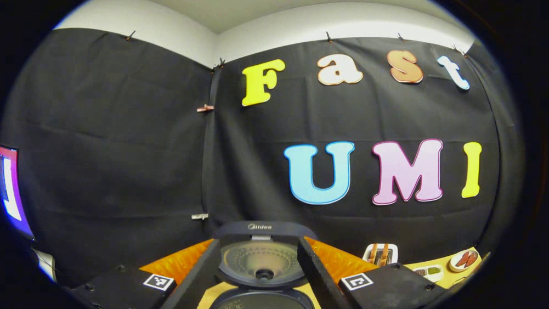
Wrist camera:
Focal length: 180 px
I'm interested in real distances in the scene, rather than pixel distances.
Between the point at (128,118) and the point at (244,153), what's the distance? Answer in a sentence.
The distance from the point at (128,118) to the point at (244,153) is 66.7 centimeters.
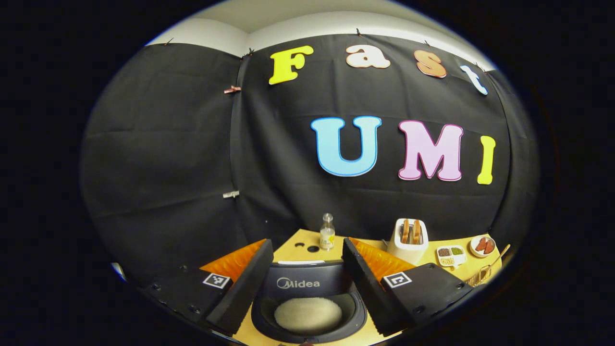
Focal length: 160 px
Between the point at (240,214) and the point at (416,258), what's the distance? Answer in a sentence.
The distance from the point at (240,214) to the point at (416,258) is 95.3 centimeters.
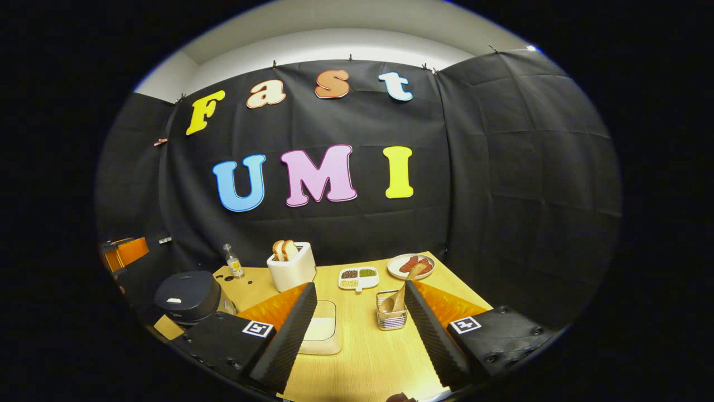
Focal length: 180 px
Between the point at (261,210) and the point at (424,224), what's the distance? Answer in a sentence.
The distance from the point at (261,210) to the point at (424,224) is 94.0 centimeters.
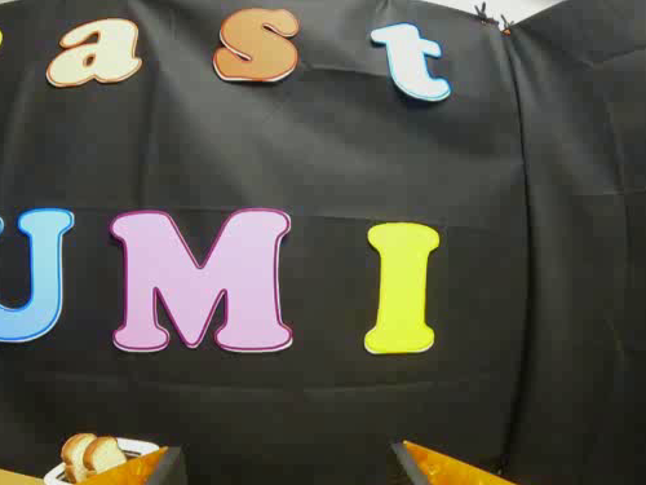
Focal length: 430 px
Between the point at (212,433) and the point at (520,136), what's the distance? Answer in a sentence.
The distance from the point at (212,433) to the point at (520,136) is 121.7 centimeters.
